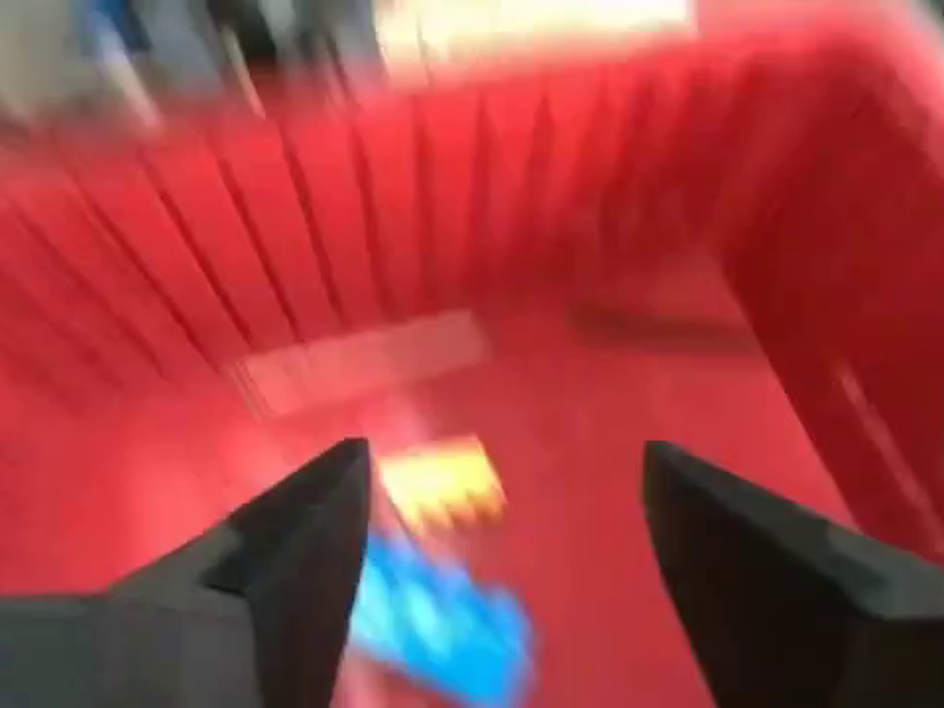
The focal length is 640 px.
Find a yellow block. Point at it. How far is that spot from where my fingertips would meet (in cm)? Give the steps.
Where the fingertips would meet: at (512, 462), depth ≈ 10.9 cm
Yellow block: at (439, 482), depth ≈ 40.9 cm
Forward = object depth − fingertip depth = 40.9 − 10.9 = 30.0 cm
Right of the fingertips ≈ -1.8 cm
Down from the fingertips ≈ 6.4 cm
Straight-line distance = √(forward² + right² + down²) = √(30.0² + (-1.8)² + 6.4²) = 30.7 cm
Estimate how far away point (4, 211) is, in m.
0.262
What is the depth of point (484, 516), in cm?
40.3
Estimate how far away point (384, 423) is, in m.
0.427
